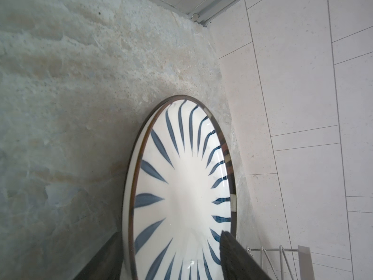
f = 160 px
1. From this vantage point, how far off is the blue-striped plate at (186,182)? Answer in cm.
17.0 cm, roughly.
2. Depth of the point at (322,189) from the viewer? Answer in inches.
I'd estimate 16.1 in.
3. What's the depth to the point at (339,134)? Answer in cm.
36.6 cm or so.
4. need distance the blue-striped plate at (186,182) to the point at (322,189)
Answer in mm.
approx 412 mm
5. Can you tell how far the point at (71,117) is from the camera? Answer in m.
It's roughly 0.103 m from the lens.
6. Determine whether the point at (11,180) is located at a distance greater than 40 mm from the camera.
Yep
